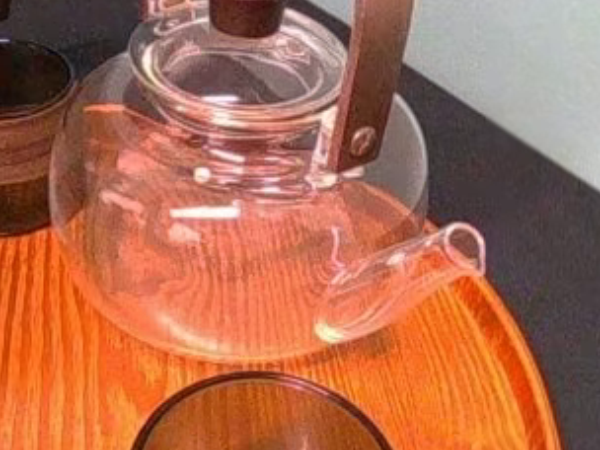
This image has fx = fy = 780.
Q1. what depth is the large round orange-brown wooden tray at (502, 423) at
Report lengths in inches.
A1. 11

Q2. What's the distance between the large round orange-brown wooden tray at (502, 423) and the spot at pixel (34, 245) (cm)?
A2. 20

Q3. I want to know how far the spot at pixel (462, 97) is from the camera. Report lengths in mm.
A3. 476

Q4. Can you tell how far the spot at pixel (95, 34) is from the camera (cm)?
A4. 49

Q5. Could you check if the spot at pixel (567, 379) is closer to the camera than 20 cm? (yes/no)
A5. no

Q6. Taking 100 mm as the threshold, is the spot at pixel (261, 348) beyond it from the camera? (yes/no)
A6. yes

